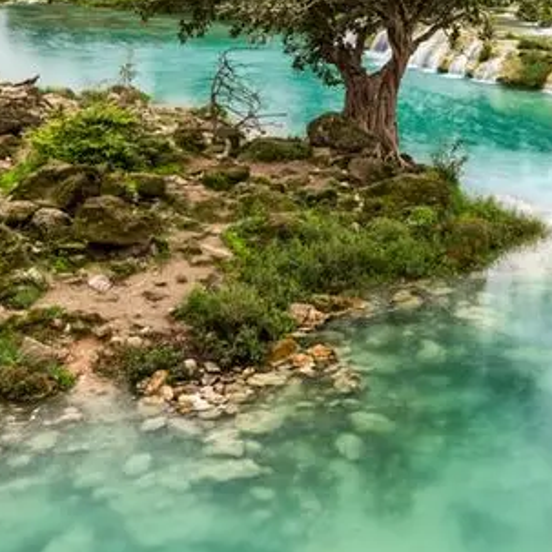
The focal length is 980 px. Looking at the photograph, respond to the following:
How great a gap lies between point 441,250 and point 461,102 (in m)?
18.9

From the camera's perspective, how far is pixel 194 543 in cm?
1135

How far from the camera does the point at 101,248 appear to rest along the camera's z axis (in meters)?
17.8

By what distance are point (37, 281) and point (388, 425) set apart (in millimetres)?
6518

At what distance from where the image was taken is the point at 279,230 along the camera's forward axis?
18535mm

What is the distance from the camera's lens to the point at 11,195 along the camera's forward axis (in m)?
19.3

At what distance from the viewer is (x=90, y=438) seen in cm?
1313

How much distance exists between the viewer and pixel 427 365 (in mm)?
15257

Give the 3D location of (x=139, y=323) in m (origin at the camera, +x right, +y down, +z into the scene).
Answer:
(-2.12, 0.73, 15.58)

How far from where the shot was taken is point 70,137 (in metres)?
22.0

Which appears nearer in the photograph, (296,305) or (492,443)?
(492,443)

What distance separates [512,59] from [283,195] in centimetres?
2348

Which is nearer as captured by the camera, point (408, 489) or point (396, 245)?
point (408, 489)

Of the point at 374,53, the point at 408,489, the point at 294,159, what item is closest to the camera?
the point at 408,489

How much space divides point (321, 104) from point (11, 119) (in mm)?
12701

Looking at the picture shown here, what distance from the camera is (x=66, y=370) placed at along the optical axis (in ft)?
47.7

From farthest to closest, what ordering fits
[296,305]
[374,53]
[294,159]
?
[374,53], [294,159], [296,305]

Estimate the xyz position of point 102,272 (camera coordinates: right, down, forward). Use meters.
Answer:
(-2.97, -0.08, 17.15)

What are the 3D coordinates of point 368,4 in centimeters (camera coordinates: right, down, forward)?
(203, -594, 2103)

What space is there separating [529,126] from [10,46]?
92.6 ft

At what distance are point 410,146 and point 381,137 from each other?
224 inches

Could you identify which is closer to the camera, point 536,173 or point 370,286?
point 370,286

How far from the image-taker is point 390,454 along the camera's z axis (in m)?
13.0
